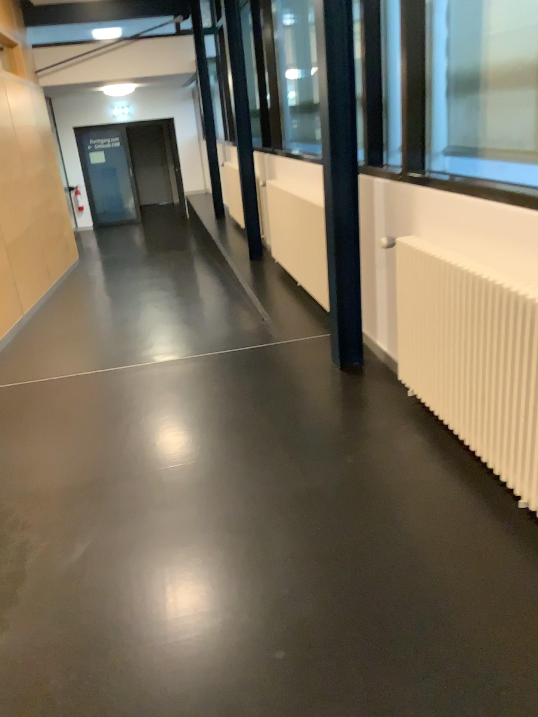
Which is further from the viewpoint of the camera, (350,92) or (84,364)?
(84,364)

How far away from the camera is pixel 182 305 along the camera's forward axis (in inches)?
193

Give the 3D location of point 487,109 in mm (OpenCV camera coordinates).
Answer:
(938, -1030, 2529)

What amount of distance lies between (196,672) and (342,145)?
254 centimetres

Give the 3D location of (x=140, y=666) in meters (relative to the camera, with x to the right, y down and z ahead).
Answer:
(-0.37, 0.91, 1.70)

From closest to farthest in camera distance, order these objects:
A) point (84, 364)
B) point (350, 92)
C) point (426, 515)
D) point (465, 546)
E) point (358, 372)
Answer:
point (465, 546), point (426, 515), point (350, 92), point (358, 372), point (84, 364)

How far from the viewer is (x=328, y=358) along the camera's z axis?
366 cm

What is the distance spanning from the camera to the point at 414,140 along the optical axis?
2.88m

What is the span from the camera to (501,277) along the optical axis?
6.74ft

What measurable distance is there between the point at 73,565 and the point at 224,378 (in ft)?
5.24

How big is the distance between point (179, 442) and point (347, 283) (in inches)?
52.4

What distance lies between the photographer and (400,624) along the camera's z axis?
174cm

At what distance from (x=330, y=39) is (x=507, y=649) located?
2.73 meters

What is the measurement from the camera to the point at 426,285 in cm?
266

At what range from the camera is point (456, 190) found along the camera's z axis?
2.46m

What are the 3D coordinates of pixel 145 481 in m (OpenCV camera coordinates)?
(-0.53, 0.57, 2.57)

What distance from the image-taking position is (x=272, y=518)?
2.27 meters

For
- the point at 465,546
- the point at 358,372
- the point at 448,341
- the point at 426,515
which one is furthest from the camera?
the point at 358,372

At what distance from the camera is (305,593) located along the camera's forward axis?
1889mm

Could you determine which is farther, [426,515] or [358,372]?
[358,372]

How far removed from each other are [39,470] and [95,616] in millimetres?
1027

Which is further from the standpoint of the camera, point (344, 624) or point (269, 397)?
point (269, 397)

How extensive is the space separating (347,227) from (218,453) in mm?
1448
